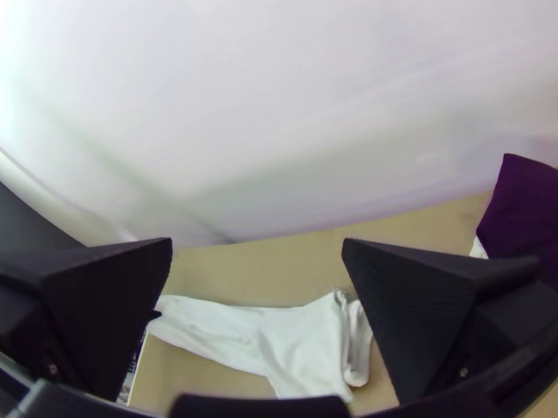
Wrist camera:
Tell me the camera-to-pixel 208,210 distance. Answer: Roughly 78.9 cm from the viewpoint.
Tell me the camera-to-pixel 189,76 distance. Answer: Roughly 40.5 cm from the viewpoint.
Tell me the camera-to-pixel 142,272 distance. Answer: Roughly 7.7 cm from the viewpoint.
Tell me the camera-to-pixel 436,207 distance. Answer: Roughly 45.6 cm from the viewpoint.
